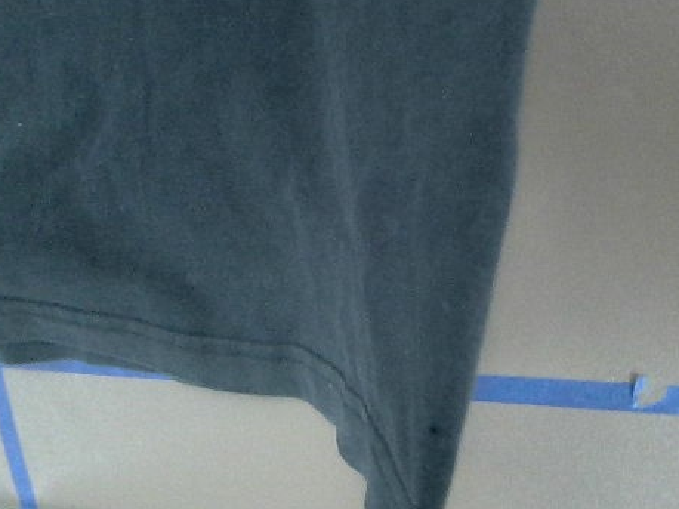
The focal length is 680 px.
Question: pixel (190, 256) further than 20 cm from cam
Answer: yes

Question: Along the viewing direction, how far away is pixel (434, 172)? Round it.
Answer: 21 cm

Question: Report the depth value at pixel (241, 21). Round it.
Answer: 22 cm

